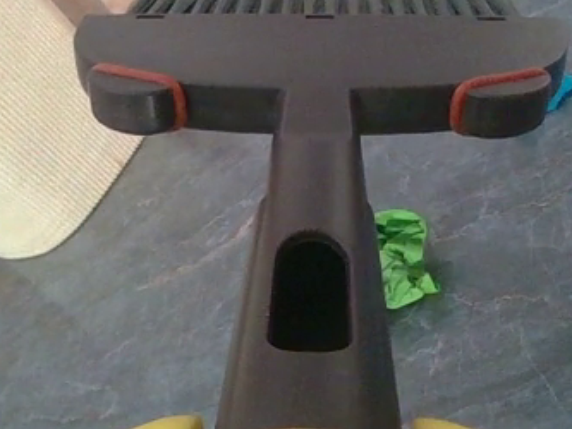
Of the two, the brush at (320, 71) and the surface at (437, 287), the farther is the surface at (437, 287).
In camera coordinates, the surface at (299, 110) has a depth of 15.4 cm.
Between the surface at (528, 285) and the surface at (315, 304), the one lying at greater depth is the surface at (528, 285).
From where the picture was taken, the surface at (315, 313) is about 10.4 cm away.
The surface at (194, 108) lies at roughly 17.3 cm from the camera.
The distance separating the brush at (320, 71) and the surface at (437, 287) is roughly 15.6 cm.
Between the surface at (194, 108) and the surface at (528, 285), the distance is 16.8 cm.
